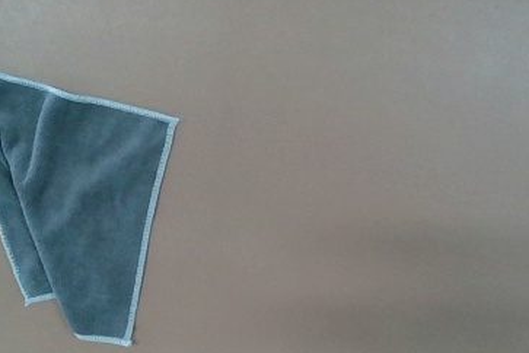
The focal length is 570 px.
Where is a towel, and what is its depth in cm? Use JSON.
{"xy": [66, 167], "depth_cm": 55.1}
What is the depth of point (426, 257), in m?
0.580
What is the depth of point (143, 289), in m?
0.583
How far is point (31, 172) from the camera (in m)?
0.546
